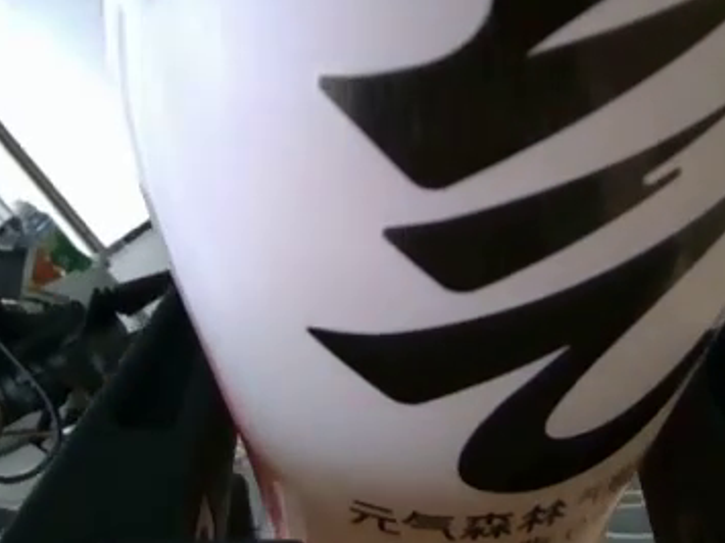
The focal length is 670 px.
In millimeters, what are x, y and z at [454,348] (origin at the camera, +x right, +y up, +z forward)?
(9, -7, 65)

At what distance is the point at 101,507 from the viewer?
71 millimetres

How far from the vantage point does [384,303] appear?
63mm

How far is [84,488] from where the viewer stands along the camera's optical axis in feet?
0.24

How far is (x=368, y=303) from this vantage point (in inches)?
2.48

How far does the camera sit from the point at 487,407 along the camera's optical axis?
0.228 feet

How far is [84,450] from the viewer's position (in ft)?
0.26

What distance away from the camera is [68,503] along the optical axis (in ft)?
0.23

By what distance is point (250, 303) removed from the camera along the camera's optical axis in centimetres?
6.8

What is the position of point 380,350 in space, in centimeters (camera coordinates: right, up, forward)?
(0.2, -0.8, 6.6)

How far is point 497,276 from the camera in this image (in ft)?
0.20

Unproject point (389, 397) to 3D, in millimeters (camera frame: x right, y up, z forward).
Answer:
(3, -13, 69)
